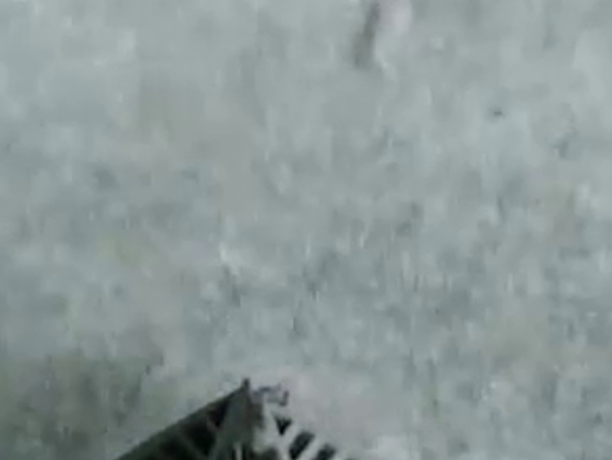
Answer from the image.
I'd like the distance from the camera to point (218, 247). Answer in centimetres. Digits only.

25.3

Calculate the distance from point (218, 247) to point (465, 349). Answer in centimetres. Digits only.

7.1

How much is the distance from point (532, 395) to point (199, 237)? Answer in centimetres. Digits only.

9.6

